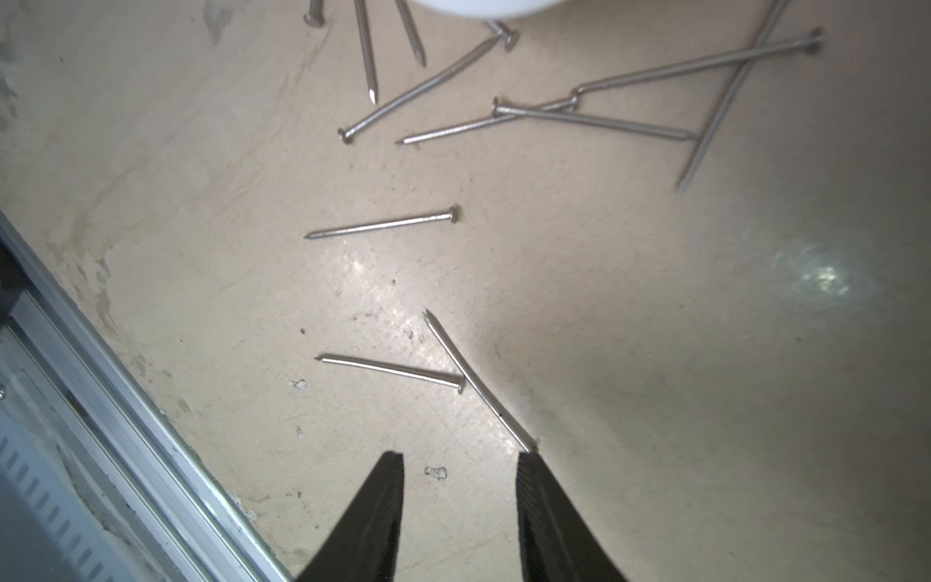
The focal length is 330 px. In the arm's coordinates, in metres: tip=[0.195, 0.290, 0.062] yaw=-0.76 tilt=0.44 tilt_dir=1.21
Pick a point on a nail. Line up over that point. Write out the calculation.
Nail: at (570, 118)
Where the gripper would land: (482, 402)
Offset right in the image ~ 0.033 m
Offset up in the image ~ 0.110 m
Image right, in the arm's axes = (cos(yaw), sin(yaw)) = (cos(-0.76), sin(-0.76)) = (0.725, -0.689)
Image up, in the arm's axes = (-sin(yaw), cos(yaw)) = (0.689, 0.725)
Move = offset right * image right + offset up * image up = 0.033 * (0.725, -0.689) + 0.110 * (0.689, 0.725) = (0.100, 0.057) m
Goal = tip + move = (0.195, 0.290) + (0.100, 0.057) = (0.295, 0.347) m
Distance to move = sqrt(0.100**2 + 0.057**2) = 0.115 m
Lined up before moving (within 0.02 m)? 0.115 >= 0.02, so no
